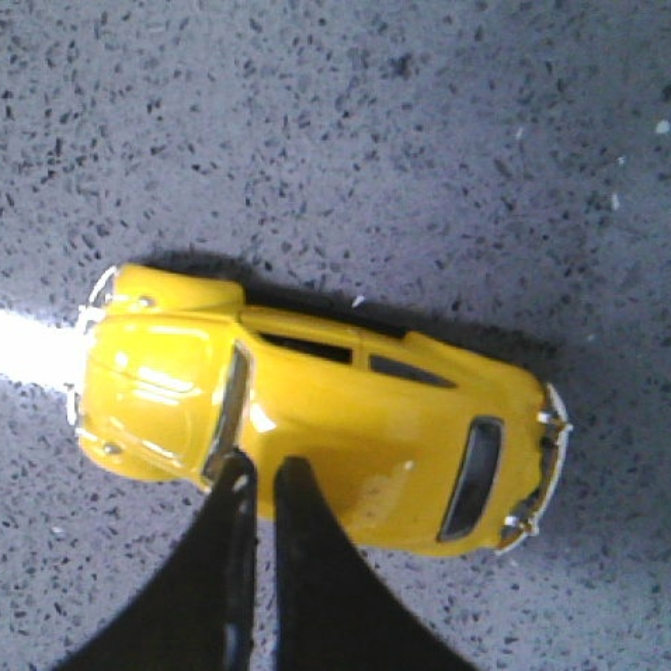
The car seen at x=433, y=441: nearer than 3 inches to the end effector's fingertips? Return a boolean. true
